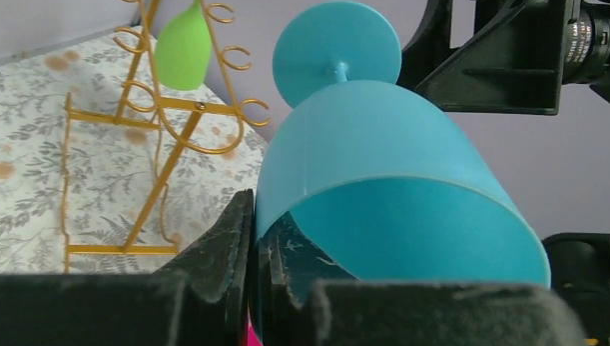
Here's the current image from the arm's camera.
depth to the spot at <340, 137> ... 11.1cm
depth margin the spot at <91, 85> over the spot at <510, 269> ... 63.6cm
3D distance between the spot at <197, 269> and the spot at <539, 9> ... 25.6cm
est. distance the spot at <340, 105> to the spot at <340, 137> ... 2.0cm
